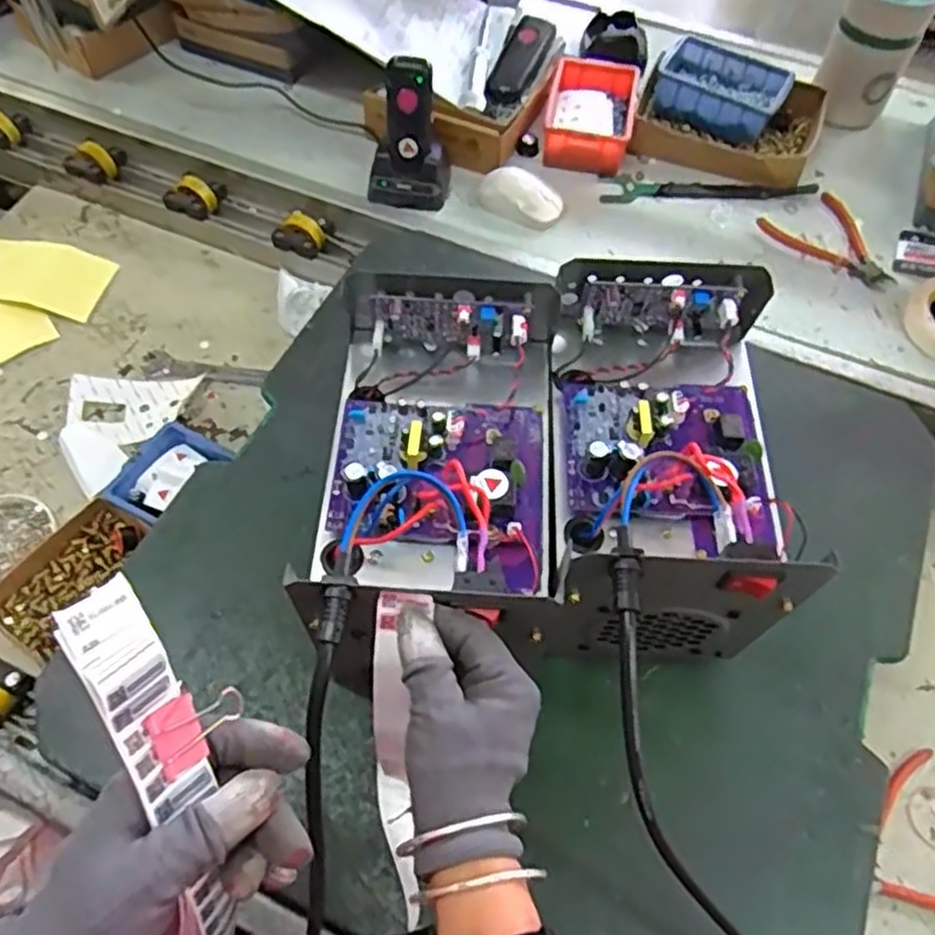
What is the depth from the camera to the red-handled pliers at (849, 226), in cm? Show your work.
Edges: (759, 217), (893, 280)
Physical span parallel to the image plane ≈ 16.2 cm
Apparent span = √((893 − 759)² + (280 − 217)²) = 148 px
Focal length ≈ 750 px
Distance = focal length × physical span ÷ apparent span = 750 × 16.2 ÷ 148 = 82.1 cm
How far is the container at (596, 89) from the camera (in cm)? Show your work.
Edges: (600, 60), (581, 172)
Physical span parallel to the image plane ≈ 13.6 cm
Apparent span = √((600 − 581)² + (172 − 60)²) = 114 px
Distance = focal length × physical span ÷ apparent span = 750 × 13.6 ÷ 114 = 89.5 cm
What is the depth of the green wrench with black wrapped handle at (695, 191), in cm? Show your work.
Edges: (603, 194), (814, 194)
Physical span parallel to the image plane ≈ 24.5 cm
Apparent span = 814 − 603 = 211 px
Distance = focal length × physical span ÷ apparent span = 750 × 24.5 ÷ 211 = 87.1 cm
